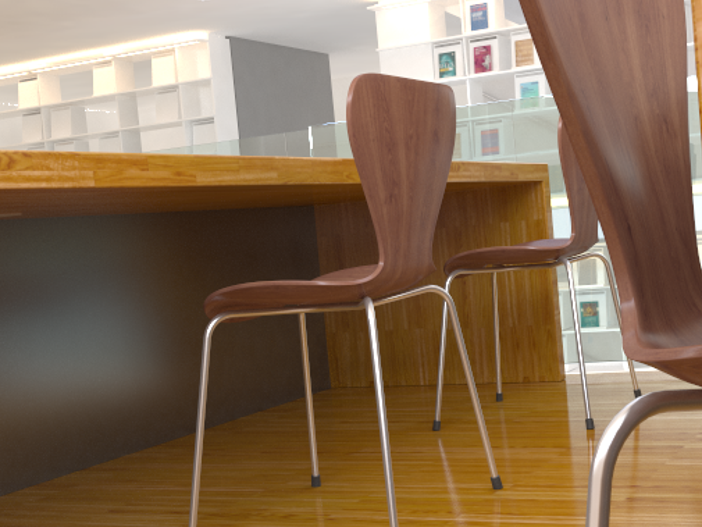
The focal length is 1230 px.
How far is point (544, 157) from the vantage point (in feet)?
11.5

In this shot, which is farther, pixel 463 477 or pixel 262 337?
pixel 262 337

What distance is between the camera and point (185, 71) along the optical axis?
11.2 meters

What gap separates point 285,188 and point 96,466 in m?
0.86

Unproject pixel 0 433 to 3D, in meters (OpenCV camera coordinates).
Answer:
(-0.71, 0.34, 2.50)

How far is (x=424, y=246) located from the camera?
200cm

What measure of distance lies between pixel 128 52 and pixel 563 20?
1087 centimetres

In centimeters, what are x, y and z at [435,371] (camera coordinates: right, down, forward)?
(25, 32, 357)

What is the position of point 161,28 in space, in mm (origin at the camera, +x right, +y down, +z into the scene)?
(-1606, -1994, 10578)

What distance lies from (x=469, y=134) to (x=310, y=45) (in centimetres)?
885

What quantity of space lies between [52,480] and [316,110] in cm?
1020

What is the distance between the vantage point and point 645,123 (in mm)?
794

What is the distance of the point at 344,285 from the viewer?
71.6 inches

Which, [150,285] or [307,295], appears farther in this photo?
[150,285]

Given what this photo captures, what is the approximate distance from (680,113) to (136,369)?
2200 mm

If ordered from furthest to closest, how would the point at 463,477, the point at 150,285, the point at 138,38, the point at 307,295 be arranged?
the point at 138,38 → the point at 150,285 → the point at 463,477 → the point at 307,295

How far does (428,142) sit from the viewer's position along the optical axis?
1960mm

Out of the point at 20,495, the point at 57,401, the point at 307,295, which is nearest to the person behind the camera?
the point at 307,295

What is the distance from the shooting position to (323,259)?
372 cm

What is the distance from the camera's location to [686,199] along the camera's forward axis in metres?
0.83

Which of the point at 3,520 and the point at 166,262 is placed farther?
the point at 166,262

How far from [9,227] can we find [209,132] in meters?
8.63

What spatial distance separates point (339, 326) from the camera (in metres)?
3.71
